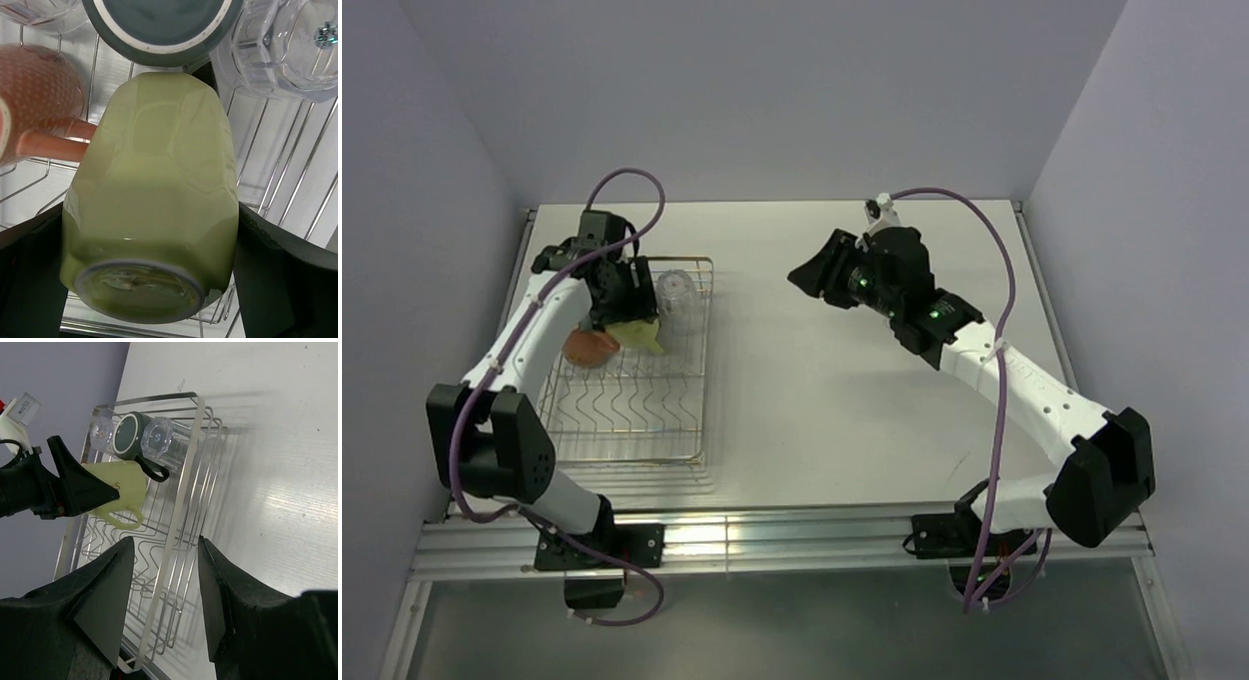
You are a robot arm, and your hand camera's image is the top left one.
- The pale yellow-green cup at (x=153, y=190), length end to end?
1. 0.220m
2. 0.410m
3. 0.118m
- 3
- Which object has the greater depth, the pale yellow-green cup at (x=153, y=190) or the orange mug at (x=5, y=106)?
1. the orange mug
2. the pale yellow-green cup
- 1
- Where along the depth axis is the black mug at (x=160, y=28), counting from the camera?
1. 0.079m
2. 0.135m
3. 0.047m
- 2
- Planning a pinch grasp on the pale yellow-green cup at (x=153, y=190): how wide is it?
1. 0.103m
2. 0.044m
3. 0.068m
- 3
